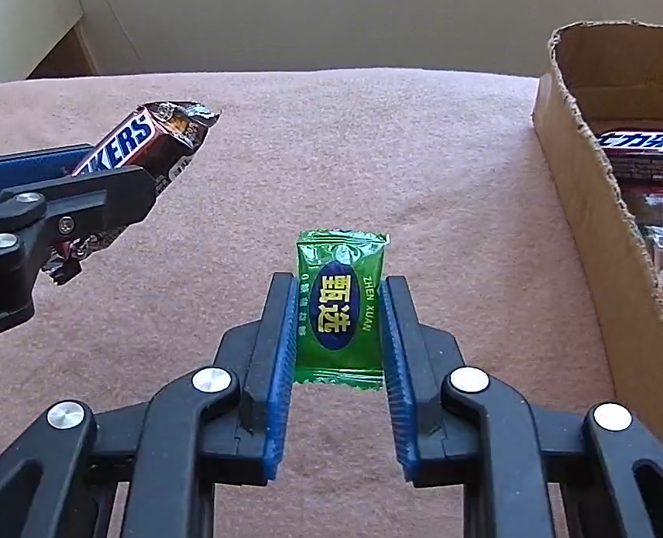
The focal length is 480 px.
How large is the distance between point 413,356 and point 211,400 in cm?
3.9

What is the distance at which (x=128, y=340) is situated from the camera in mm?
194

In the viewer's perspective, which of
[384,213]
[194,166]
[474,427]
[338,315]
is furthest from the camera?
[194,166]

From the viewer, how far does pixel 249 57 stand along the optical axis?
70.2cm

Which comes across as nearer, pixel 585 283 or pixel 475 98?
pixel 585 283

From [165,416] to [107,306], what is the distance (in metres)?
0.151

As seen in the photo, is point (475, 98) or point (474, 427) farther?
point (475, 98)

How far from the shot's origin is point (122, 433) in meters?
0.073

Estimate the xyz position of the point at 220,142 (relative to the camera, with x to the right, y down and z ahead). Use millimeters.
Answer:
(-62, -69, 254)

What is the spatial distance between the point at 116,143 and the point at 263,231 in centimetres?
8.8

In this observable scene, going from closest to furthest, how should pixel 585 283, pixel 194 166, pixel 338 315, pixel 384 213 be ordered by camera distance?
pixel 338 315
pixel 585 283
pixel 384 213
pixel 194 166

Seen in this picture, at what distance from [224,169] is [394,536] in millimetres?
191

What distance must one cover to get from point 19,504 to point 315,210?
0.604 ft

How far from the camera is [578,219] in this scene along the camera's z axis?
184mm

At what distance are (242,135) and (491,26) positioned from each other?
53.1 centimetres

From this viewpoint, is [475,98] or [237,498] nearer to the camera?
[237,498]

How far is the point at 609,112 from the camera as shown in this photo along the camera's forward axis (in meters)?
0.228

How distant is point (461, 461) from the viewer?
0.072m

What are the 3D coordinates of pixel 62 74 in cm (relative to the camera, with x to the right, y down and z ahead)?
(-48.8, -32.4, 70.5)

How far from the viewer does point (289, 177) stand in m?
0.237

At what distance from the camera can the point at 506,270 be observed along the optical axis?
0.641 ft

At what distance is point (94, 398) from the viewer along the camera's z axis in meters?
0.180

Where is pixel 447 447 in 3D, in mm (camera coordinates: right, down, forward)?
(19, 30, 74)
